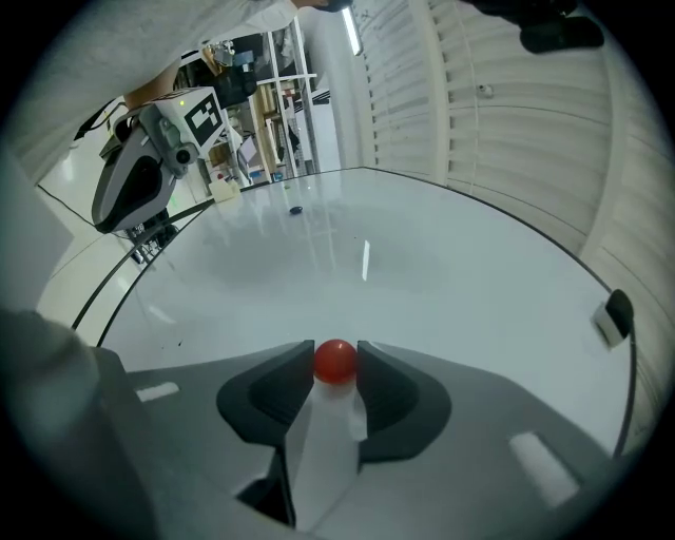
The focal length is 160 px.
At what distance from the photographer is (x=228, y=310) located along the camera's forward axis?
0.487ft

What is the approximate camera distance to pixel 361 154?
280.2 cm

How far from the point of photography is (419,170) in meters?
1.929

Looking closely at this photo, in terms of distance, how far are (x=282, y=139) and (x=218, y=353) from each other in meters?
3.086

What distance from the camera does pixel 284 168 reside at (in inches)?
93.85

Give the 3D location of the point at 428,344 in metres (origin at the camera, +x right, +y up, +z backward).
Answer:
(0.070, -0.059, -0.106)

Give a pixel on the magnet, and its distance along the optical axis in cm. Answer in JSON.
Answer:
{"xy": [335, 362], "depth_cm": 10.6}

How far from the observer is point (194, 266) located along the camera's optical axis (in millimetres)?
222

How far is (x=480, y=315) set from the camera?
113mm

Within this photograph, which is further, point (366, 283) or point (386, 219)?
point (386, 219)

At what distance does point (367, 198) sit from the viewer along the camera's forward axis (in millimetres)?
373

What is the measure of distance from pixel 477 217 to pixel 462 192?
22.9cm

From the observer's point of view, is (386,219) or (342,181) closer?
(386,219)

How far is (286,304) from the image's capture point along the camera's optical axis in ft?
0.494

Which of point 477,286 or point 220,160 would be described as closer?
point 477,286

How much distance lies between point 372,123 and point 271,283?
141.13 inches

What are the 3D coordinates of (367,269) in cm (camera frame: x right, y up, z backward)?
(3.4, -0.2, -17.8)

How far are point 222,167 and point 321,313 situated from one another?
10.500 feet
